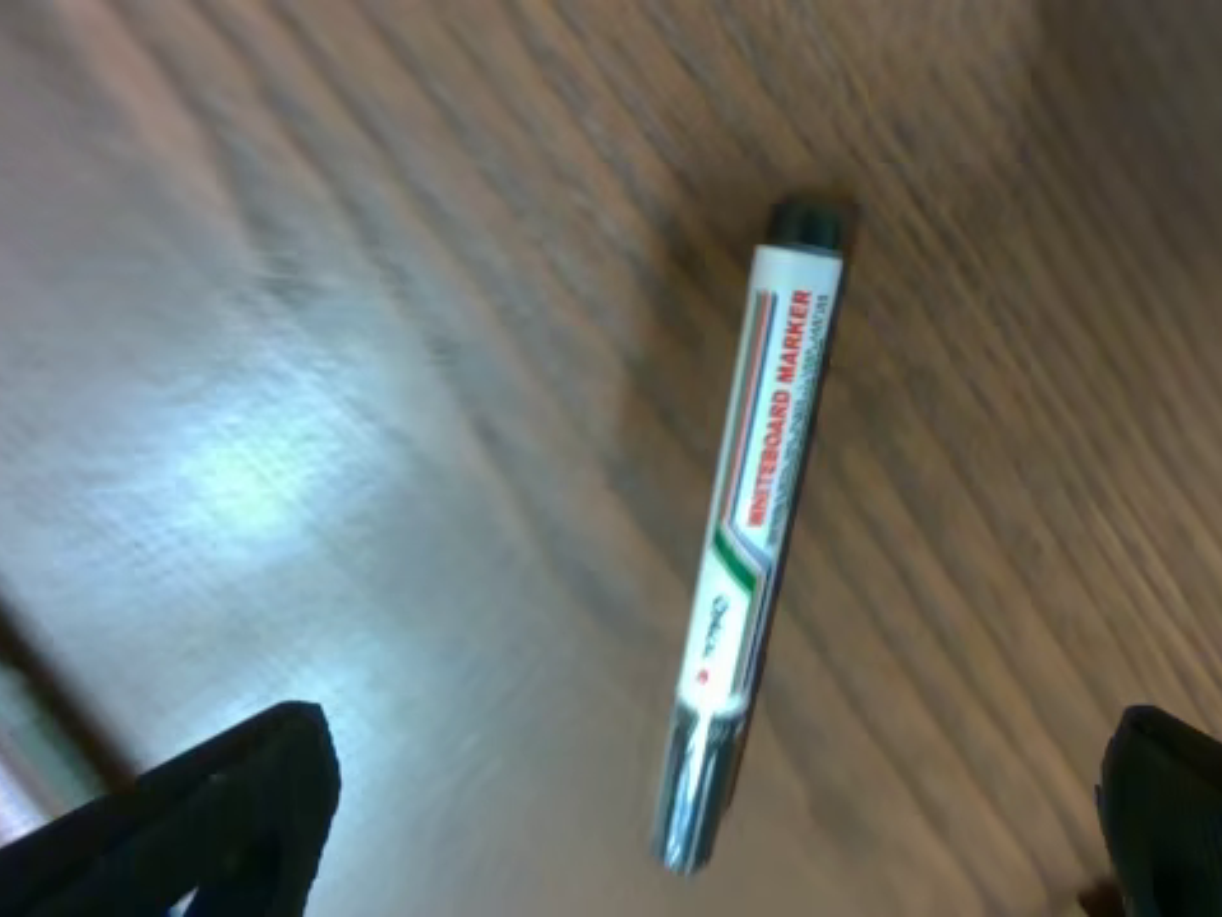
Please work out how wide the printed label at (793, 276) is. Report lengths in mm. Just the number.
15
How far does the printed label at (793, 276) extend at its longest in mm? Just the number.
91
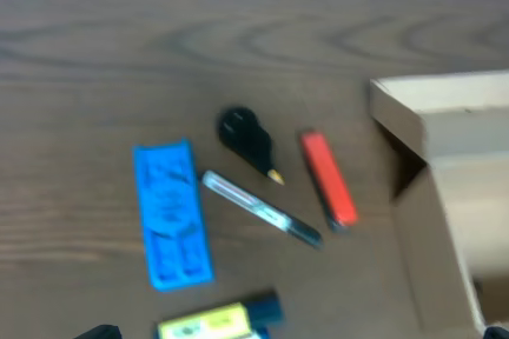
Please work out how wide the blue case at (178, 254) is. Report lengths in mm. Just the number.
52
